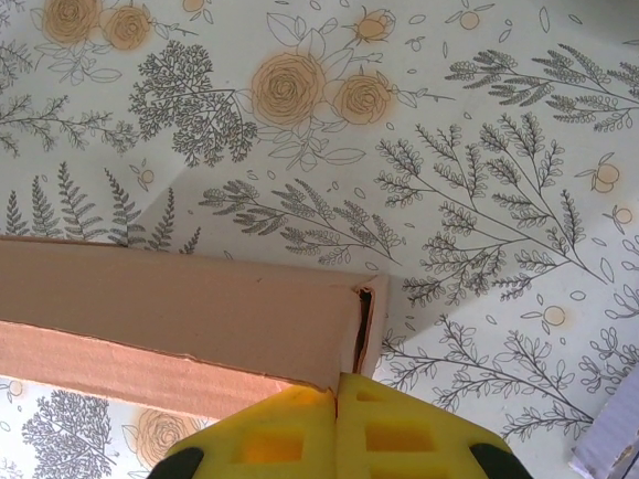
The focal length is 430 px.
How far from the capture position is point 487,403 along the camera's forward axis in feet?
0.649

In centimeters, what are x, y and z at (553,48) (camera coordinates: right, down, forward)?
(11.2, -9.2, 20.1)

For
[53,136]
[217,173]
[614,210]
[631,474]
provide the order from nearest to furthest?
1. [631,474]
2. [614,210]
3. [217,173]
4. [53,136]

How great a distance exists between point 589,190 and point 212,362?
0.183m

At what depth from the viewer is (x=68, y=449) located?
24.1 centimetres

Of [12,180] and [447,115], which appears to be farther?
[12,180]

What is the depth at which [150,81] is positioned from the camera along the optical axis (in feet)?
0.805

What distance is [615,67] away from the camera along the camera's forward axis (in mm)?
195

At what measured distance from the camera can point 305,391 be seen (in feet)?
0.272

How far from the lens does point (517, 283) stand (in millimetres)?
198

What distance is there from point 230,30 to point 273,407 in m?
0.221

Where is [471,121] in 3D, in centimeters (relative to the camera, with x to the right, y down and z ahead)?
(7.4, -5.7, 20.7)

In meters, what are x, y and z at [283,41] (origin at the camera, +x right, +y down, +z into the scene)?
(-0.020, -0.107, 0.230)

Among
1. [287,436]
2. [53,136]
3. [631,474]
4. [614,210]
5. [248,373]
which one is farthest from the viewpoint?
[53,136]

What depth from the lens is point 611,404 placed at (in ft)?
0.595

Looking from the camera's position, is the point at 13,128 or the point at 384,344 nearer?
the point at 384,344

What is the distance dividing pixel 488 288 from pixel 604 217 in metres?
0.061

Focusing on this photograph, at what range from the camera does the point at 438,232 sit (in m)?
0.207

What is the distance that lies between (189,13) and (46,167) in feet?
0.403

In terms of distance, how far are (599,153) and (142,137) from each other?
0.773ft

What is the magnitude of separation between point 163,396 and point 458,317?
5.50 inches

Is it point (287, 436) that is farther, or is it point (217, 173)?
point (217, 173)

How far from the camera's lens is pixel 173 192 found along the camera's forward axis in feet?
0.780
